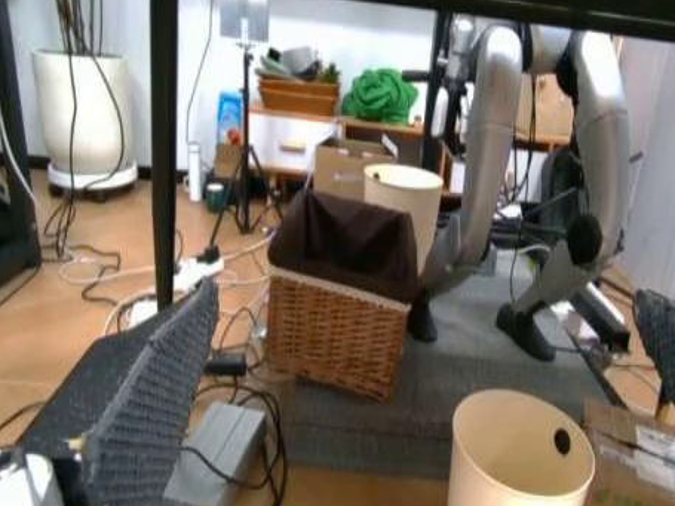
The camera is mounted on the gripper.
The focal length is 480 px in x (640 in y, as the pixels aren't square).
Which of the spot at pixel (674,220) and the spot at pixel (51,17) is the camera farther from?
The spot at pixel (51,17)

Depth-wise, which is further back, the spot at pixel (598,43) or the spot at pixel (484,346)?
The spot at pixel (484,346)

Which one is farther, camera-wise: the spot at pixel (608,413) or the spot at pixel (521,352)?
The spot at pixel (521,352)

Please report the distance between the lens and the spot at pixel (469,76).
1.16 m

Determine the distance from the spot at pixel (521,352) to the spot at pixel (598,43).
0.61 m

